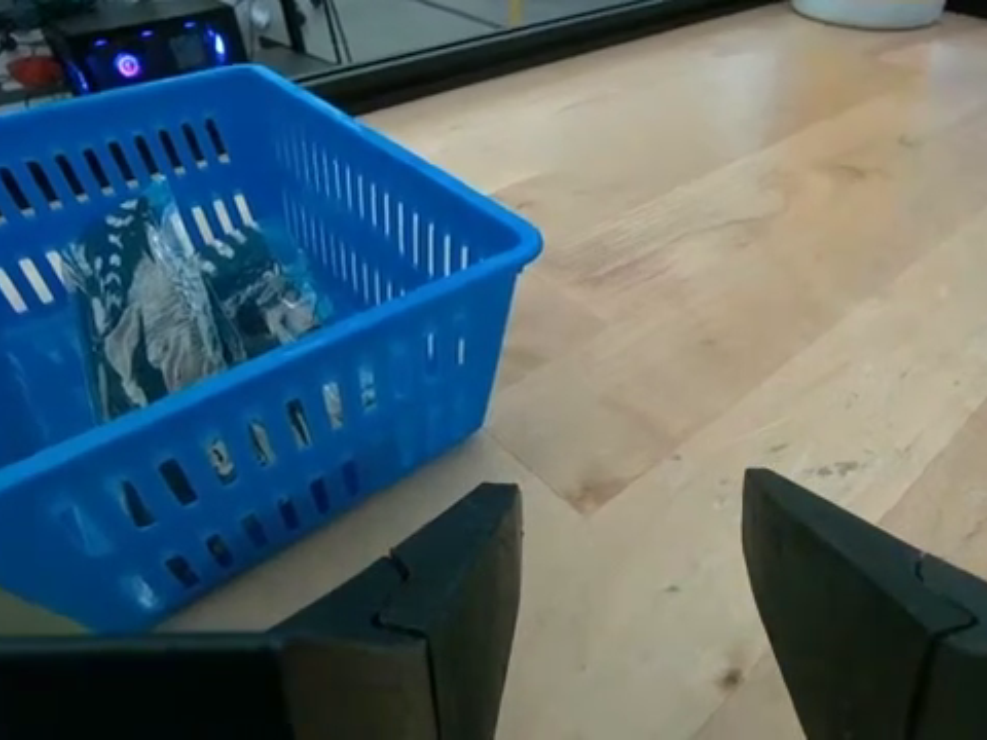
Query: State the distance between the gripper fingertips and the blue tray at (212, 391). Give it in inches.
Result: roughly 2.8 inches
